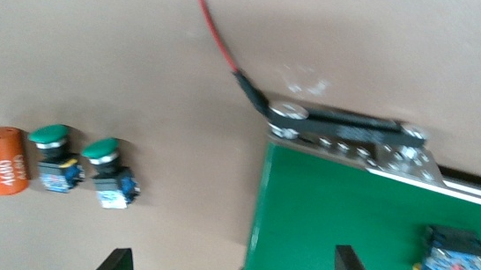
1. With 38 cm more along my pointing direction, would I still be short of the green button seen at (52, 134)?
no
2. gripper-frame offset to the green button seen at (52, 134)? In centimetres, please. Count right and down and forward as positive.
-22.8, -3.2, 23.3
